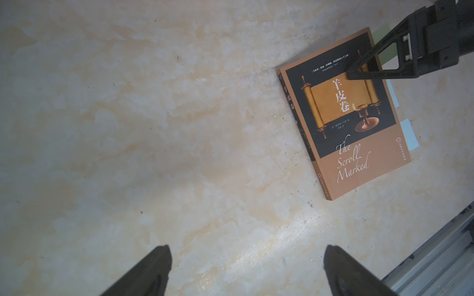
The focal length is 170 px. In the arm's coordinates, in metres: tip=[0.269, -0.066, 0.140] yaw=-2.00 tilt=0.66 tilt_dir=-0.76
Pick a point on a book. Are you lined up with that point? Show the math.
Book: pixel (348, 122)
Where the gripper would land if it went straight down: (215, 206)
Error right in the picture ~ 0.196 m
Error up in the picture ~ 0.112 m
Picture right, in the arm's axes = (cos(yaw), sin(yaw)) = (cos(-2.00), sin(-2.00)) = (-0.416, -0.909)
Picture up, in the arm's axes = (-sin(yaw), cos(yaw)) = (0.909, -0.416)
Move = error right * picture right + error up * picture up = 0.196 * (-0.416, -0.909) + 0.112 * (0.909, -0.416) = (0.020, -0.225) m
New position = tip + move = (0.269, -0.066) + (0.020, -0.225) = (0.289, -0.291) m
Length of the move = sqrt(0.020**2 + (-0.225)**2) = 0.226 m
Lined up (within 0.02 m)? 0.226 >= 0.02, so no
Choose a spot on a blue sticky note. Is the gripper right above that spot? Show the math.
Blue sticky note: pixel (410, 138)
Where the gripper would land if it went straight down: (215, 206)
Error right in the picture ~ 0.342 m
Error up in the picture ~ 0.099 m
Picture right, in the arm's axes = (cos(yaw), sin(yaw)) = (cos(-2.00), sin(-2.00)) = (-0.416, -0.909)
Picture up, in the arm's axes = (-sin(yaw), cos(yaw)) = (0.909, -0.416)
Move = error right * picture right + error up * picture up = 0.342 * (-0.416, -0.909) + 0.099 * (0.909, -0.416) = (-0.052, -0.352) m
New position = tip + move = (0.269, -0.066) + (-0.052, -0.352) = (0.217, -0.418) m
Length of the move = sqrt((-0.052)**2 + (-0.352)**2) = 0.356 m
Lined up (within 0.02 m)? 0.356 >= 0.02, so no
